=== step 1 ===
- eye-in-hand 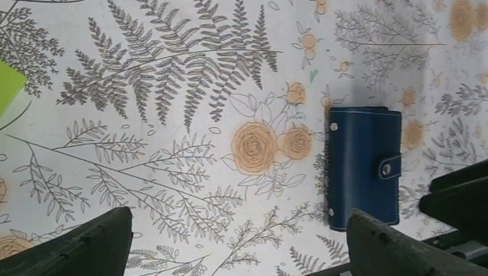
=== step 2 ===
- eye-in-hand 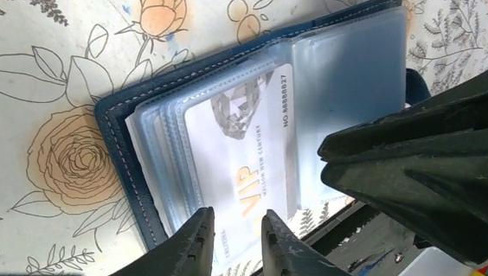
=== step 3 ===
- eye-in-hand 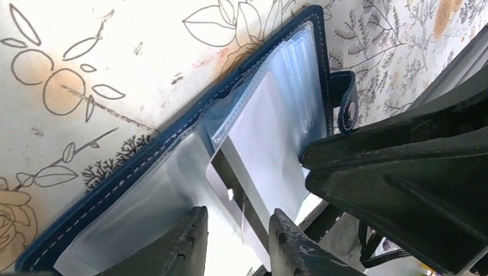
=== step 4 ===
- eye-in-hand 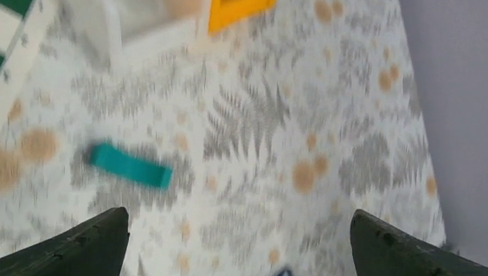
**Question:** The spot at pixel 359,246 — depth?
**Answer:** 13.3 centimeters

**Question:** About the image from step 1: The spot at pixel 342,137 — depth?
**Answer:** 30.9 centimeters

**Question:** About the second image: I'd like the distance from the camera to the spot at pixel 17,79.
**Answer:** 10.8 centimeters

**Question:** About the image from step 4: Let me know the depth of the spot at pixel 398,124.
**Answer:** 69.4 centimeters

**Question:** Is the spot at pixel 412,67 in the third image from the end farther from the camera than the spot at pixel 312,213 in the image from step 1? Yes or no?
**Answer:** No

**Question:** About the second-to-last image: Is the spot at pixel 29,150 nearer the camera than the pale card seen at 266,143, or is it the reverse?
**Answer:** The spot at pixel 29,150

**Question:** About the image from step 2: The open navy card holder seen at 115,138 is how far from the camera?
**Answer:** 12.9 centimeters

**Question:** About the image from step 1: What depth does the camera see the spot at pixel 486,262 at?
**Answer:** 44.1 centimeters

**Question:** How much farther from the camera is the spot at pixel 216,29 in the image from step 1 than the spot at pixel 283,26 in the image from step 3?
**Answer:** 10.0 centimeters

